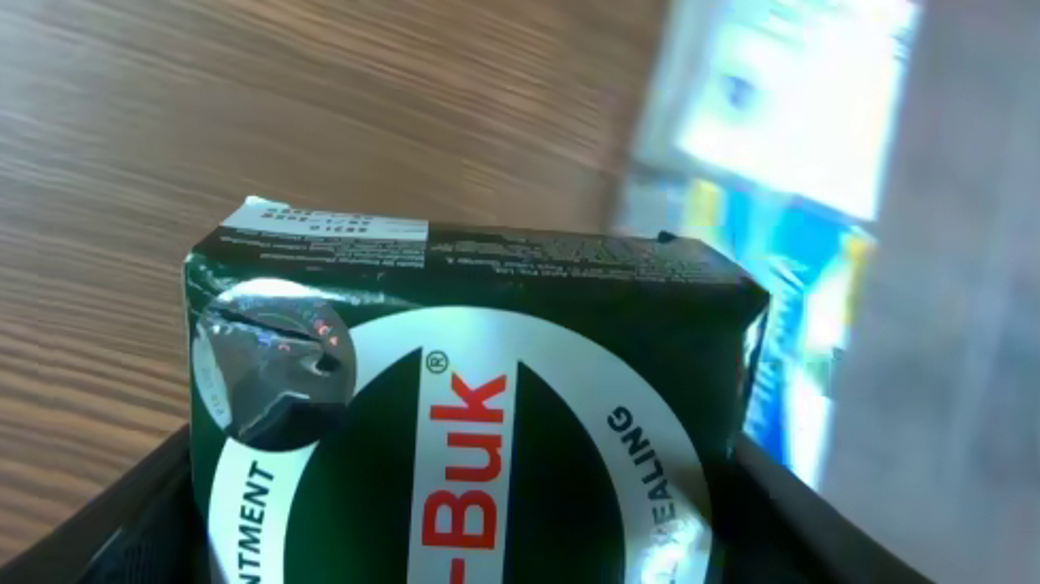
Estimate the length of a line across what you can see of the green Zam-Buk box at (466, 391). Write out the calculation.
Real size ~ 5.8 cm
Endpoints: (192, 391), (746, 391)
Apparent size = 746 - 192 = 554 px
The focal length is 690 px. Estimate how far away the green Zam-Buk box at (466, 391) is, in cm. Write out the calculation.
Depth = focal length * real size / apparent size = 690 * 5.8 / 554 = 7.2 cm
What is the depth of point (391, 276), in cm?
7.0
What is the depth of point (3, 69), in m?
0.22
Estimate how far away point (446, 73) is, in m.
0.26
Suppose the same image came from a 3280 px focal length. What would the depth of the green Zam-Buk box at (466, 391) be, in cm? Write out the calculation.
Depth = focal length * real size / apparent size = 3280 * 5.8 / 554 = 34.3 cm
